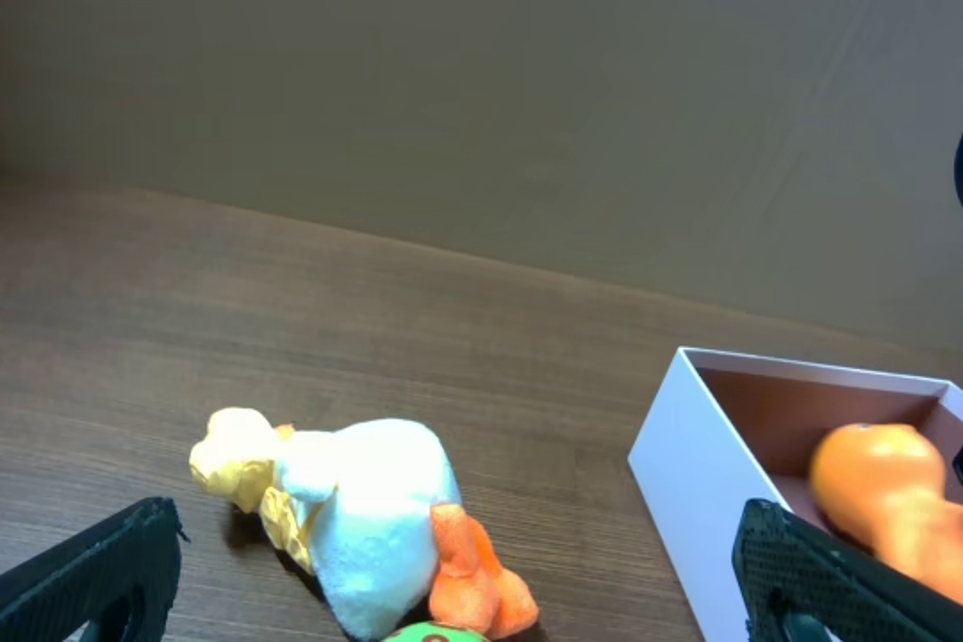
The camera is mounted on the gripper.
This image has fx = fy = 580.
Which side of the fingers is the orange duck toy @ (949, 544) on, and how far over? Right: 9.6 inches.
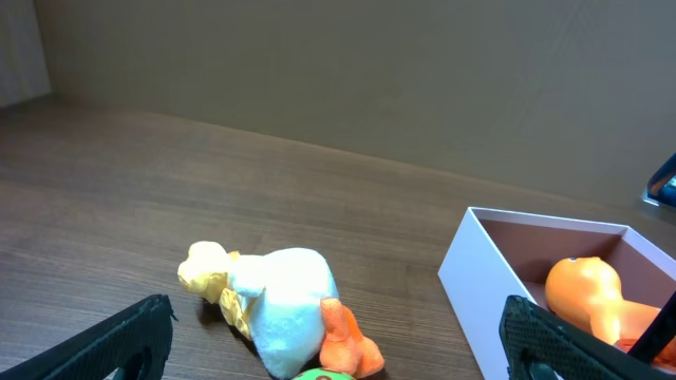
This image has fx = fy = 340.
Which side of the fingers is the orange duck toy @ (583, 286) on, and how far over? Right: 9.2 inches.
